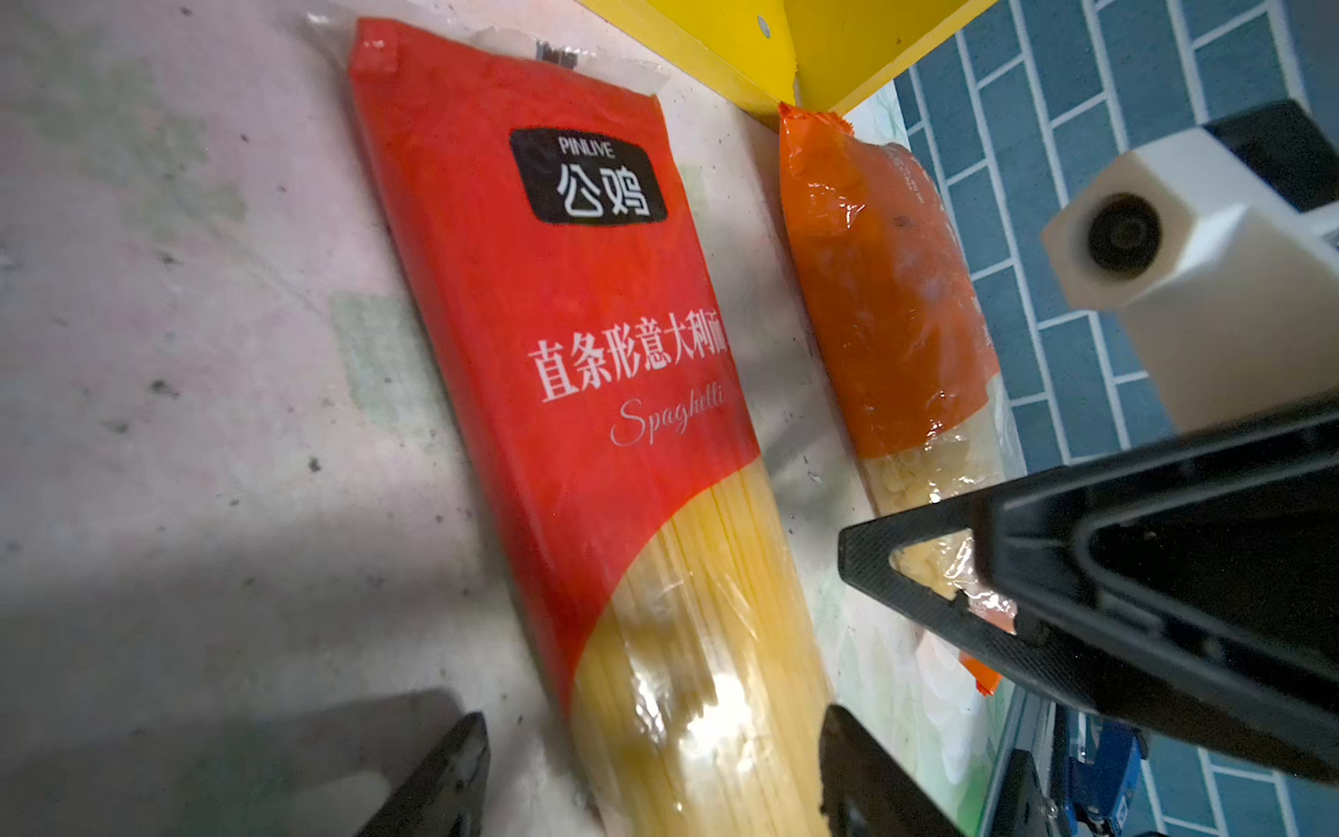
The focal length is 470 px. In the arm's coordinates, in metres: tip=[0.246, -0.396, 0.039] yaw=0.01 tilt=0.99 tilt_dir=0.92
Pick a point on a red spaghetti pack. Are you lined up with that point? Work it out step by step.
Red spaghetti pack: at (579, 347)
Where the gripper would land if it went straight down: (637, 725)
Error right in the image ≈ -0.018 m
Error up in the image ≈ 0.072 m
Image right, in the arm's axes = (cos(yaw), sin(yaw)) = (cos(0.01), sin(0.01)) = (1.000, 0.010)
Image up, in the arm's axes = (-sin(yaw), cos(yaw)) = (-0.010, 1.000)
Move = error right * image right + error up * image up = -0.018 * (1.000, 0.010) + 0.072 * (-0.010, 1.000) = (-0.019, 0.072) m
Goal = tip + move = (0.246, -0.396) + (-0.019, 0.072) = (0.227, -0.324) m
Distance to move = sqrt((-0.019)^2 + 0.072^2) = 0.074 m
Lined up (within 0.02 m)? 0.074 >= 0.02, so no
